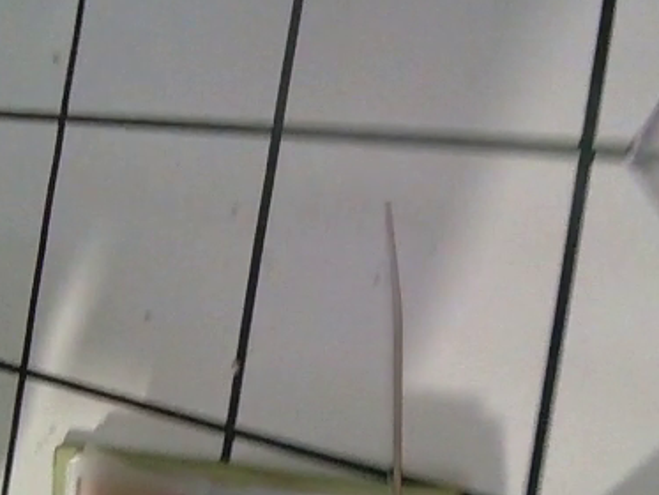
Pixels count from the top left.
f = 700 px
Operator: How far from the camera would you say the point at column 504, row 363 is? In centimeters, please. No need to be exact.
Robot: approx. 19 cm
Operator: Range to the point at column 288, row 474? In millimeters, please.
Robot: approx. 218 mm
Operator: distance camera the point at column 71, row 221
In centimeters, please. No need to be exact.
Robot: approx. 27 cm
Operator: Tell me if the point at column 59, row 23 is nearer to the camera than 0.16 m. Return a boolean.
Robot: false
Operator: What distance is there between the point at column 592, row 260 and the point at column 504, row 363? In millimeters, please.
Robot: approx. 37 mm
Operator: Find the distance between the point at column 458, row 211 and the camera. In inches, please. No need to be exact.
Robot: approx. 8 in
